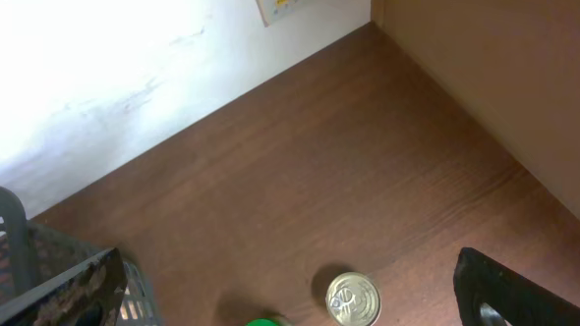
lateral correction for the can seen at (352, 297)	right
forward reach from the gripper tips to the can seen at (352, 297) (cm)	25
